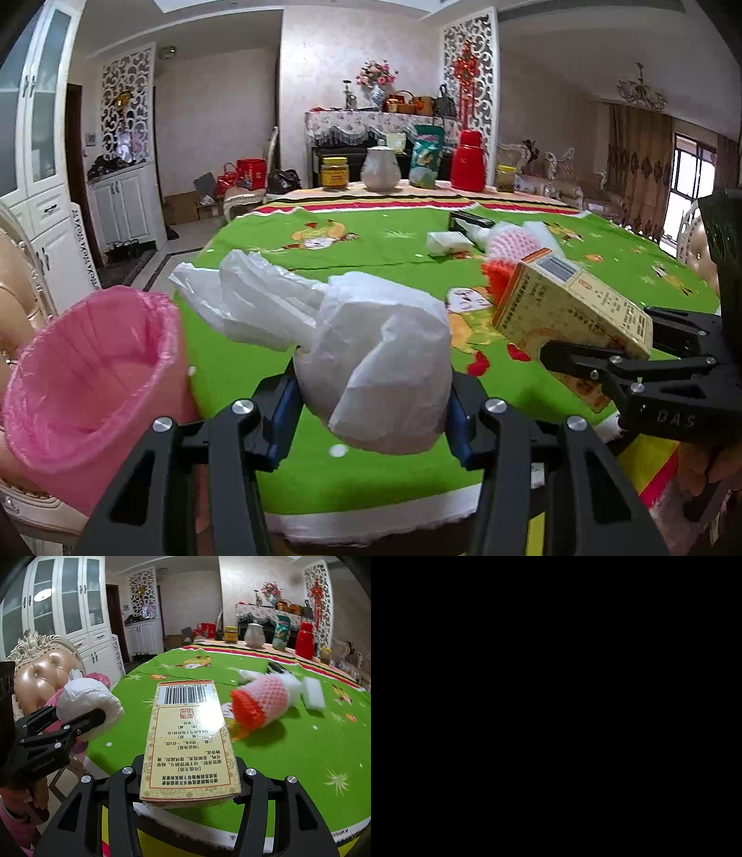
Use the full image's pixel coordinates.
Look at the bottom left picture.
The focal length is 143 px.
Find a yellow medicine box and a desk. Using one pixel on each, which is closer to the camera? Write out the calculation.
Yellow medicine box: at (188, 741), depth ≈ 8.1 cm
Desk: at (290, 753), depth ≈ 16.7 cm
Comparison: 8.1 < 16.7
Answer: yellow medicine box
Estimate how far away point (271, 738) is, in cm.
19.6
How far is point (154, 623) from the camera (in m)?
2.779
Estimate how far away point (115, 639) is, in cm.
186.9
